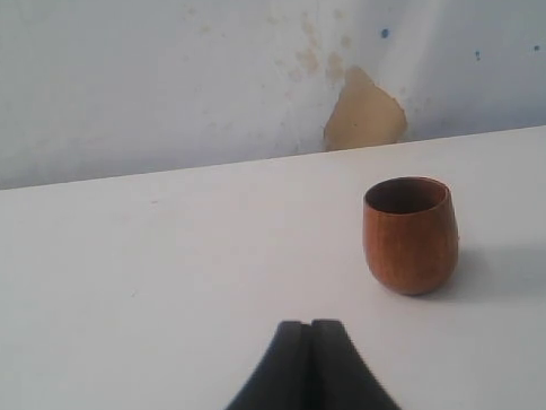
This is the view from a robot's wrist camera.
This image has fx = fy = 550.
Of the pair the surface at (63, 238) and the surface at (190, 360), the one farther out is the surface at (63, 238).
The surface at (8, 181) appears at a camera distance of 85.9 cm.
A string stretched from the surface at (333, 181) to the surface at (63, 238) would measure 31.9 cm.
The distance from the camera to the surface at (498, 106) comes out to 73.3 cm.
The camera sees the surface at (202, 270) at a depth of 52.9 cm.
